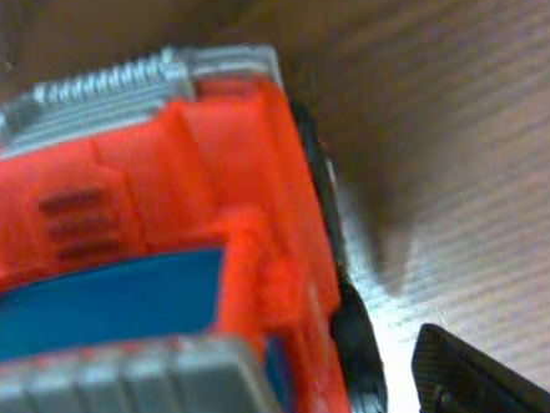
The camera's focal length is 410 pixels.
which direction should the robot hand go, and how much, to face the truck near (x=140, y=246) straight on
Answer in inches. left by 0.5 inches and up by 1.6 inches
Say the depth of the truck near (x=140, y=246). Answer in inches. 2.3 inches
